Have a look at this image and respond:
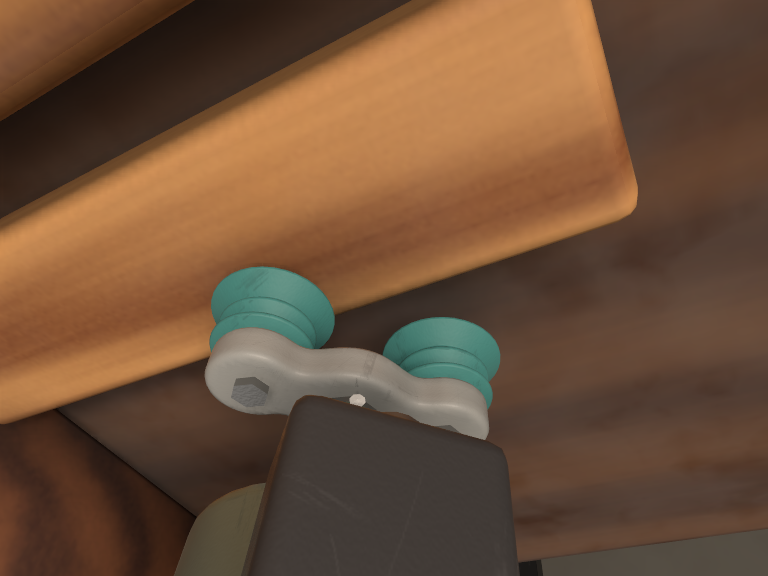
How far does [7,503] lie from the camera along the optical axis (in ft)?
0.632

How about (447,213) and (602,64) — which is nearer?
(602,64)

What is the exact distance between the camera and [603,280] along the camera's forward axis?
0.160 metres

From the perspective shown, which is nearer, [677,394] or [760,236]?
[760,236]

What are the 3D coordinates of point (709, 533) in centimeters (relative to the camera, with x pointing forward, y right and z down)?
(24.2, 14.2, 10.7)

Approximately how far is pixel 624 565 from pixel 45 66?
1838 mm

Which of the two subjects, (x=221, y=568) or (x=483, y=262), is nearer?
(x=221, y=568)

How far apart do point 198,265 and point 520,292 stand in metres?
0.091

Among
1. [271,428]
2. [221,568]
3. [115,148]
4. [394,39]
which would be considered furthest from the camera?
[271,428]

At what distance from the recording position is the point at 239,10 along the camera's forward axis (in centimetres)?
12.1

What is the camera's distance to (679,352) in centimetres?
17.5

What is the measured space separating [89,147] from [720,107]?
0.155 meters

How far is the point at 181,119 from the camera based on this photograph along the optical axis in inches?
5.45

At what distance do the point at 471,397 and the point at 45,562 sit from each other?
172mm

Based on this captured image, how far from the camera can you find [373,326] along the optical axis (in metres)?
0.179

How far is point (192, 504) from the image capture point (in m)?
0.262

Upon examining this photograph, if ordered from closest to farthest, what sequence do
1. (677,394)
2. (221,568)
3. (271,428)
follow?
(221,568) → (677,394) → (271,428)

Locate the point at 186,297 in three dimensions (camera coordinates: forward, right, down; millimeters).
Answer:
(147, -52, 3)

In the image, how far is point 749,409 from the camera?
0.189 metres

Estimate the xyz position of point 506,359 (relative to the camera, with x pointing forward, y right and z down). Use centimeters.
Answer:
(18.3, 4.1, 2.4)

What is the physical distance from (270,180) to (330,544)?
3.25 inches

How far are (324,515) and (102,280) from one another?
0.110 meters

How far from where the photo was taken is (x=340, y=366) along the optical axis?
127 millimetres
